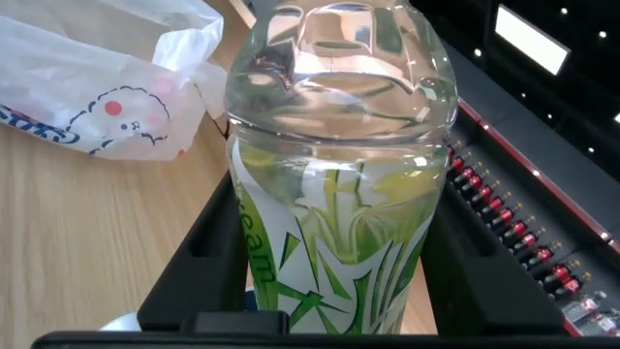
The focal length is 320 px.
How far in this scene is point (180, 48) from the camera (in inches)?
12.56

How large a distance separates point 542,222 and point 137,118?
6.014 ft

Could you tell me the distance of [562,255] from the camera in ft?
4.827

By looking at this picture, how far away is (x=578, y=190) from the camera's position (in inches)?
59.61

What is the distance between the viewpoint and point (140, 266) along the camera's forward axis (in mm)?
193

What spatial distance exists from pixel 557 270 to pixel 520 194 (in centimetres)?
38.3

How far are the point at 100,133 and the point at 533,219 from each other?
72.40 inches

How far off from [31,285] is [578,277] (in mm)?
1904

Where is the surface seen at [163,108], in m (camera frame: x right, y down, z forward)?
(-0.127, -0.058, 0.275)

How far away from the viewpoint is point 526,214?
156.1cm

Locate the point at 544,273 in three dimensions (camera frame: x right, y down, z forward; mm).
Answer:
(1097, 461, 1457)

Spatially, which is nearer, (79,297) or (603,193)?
(79,297)

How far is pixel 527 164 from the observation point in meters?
1.548

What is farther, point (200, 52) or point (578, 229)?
point (578, 229)

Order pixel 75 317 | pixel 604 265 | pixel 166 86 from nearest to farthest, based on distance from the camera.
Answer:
pixel 75 317 → pixel 166 86 → pixel 604 265

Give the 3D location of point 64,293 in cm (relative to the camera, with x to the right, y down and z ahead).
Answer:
(-11.6, 5.6, 14.9)

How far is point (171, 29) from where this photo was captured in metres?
0.379

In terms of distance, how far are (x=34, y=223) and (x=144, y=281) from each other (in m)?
0.063

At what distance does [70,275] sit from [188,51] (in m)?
0.237

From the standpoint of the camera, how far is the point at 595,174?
1.538 meters

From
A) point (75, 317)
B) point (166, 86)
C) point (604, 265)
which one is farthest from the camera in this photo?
point (604, 265)

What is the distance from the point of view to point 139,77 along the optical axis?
0.252 metres

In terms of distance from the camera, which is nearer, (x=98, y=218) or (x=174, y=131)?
(x=98, y=218)
